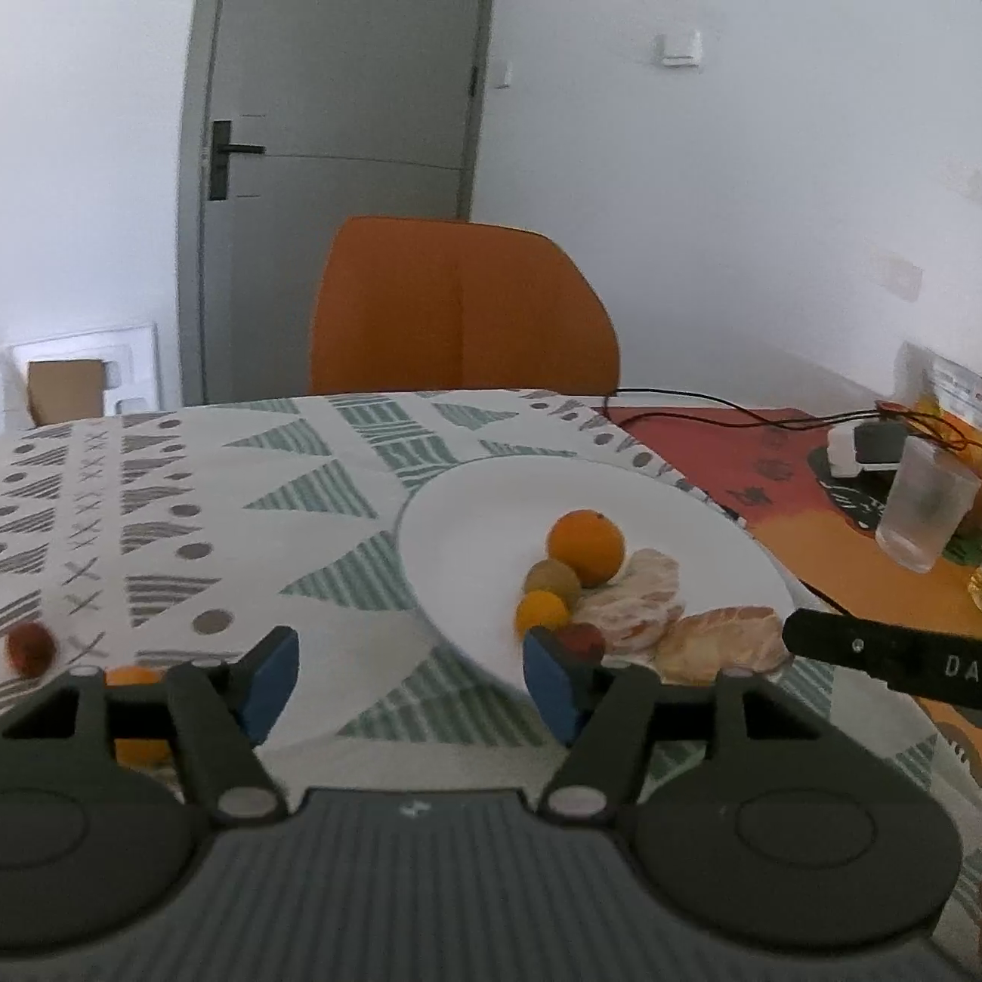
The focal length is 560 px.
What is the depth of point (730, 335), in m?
0.857
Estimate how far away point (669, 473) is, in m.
0.395
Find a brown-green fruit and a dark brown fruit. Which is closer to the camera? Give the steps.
Brown-green fruit: pixel (551, 574), depth: about 26.1 cm
Dark brown fruit: pixel (31, 649), depth: about 19.6 cm
Compare the depths: 19.6 < 26.1
Answer: dark brown fruit
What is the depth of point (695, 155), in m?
0.817
